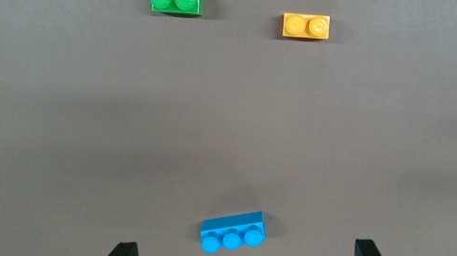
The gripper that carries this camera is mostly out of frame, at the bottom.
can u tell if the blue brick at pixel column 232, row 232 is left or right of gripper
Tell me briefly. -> Left for the blue brick at pixel column 232, row 232.
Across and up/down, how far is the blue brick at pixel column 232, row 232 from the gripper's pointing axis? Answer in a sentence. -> It's 4.9 cm left and 15.4 cm down in the gripper's frame.
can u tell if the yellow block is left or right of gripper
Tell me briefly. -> Right for the yellow block.
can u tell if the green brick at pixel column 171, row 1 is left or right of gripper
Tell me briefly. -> Left for the green brick at pixel column 171, row 1.
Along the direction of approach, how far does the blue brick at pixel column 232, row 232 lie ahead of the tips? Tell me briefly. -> Estimated 36.9 cm.
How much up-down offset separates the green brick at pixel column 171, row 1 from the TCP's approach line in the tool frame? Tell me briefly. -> 17.6 cm up.
